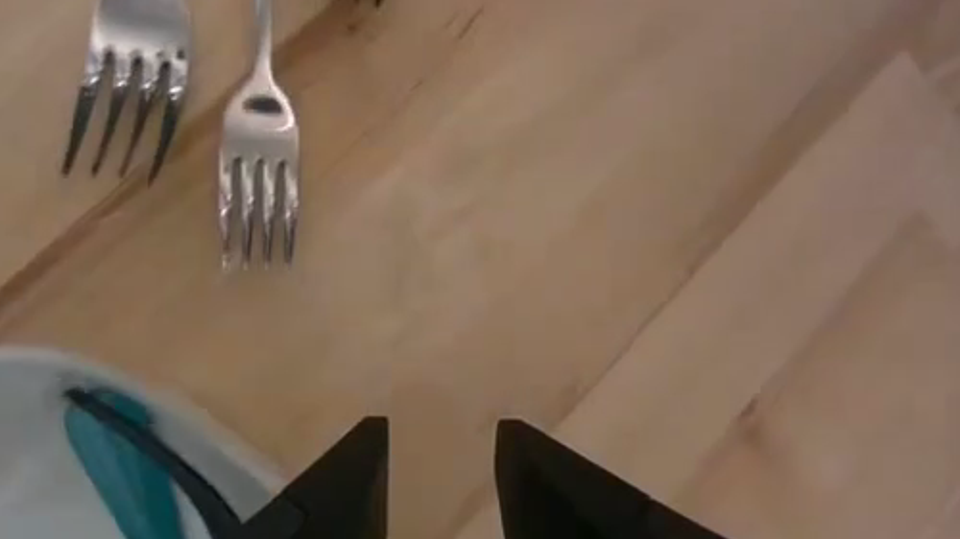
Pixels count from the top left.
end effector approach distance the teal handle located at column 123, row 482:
4 centimeters
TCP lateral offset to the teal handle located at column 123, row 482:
8 centimeters left
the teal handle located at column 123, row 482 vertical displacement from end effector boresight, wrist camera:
3 centimeters down
